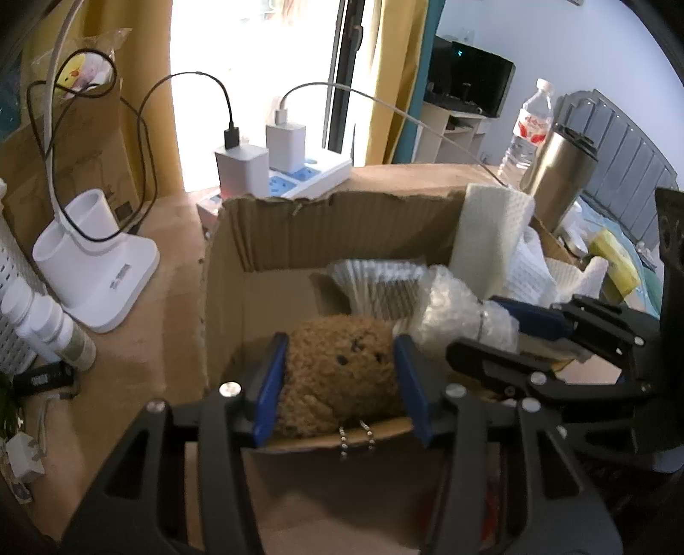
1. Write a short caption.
A robot gripper reaches for a fuzzy brown toy in an open cardboard box on a cluttered table.
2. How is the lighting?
The window is bright and overexposed, while the foreground is dimmer.
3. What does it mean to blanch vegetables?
Boil briefly, then chill in ice water
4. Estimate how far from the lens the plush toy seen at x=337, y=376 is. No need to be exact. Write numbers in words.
ten centimetres
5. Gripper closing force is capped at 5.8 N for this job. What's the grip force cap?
5.8 N
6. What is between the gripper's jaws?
A fuzzy brown plush toy
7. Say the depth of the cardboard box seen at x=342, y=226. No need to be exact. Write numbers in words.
eighteen centimetres
